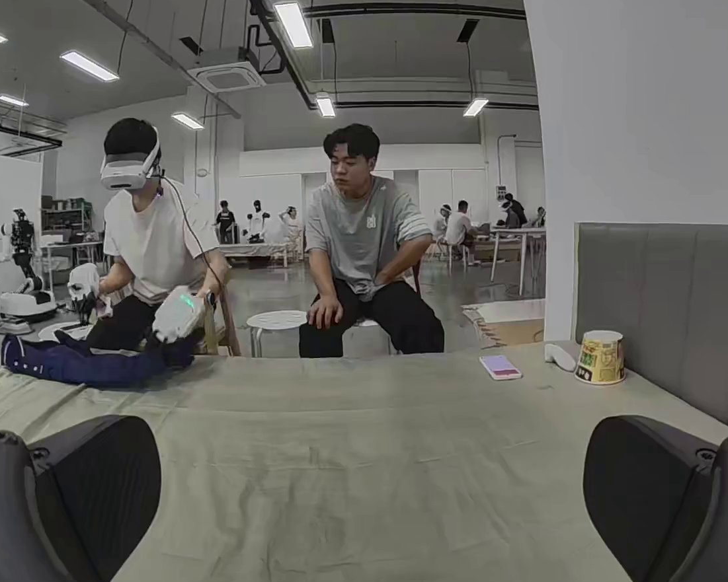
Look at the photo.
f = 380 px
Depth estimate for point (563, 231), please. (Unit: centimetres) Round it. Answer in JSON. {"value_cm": 134}
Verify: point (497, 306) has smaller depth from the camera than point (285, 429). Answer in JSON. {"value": false}
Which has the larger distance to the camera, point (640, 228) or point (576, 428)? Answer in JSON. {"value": "point (640, 228)"}
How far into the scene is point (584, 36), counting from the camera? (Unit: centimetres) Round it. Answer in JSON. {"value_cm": 93}
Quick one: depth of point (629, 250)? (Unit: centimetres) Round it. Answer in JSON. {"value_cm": 80}
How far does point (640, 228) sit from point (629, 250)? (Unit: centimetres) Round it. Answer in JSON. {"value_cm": 7}
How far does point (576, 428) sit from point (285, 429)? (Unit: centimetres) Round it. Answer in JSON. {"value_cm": 55}
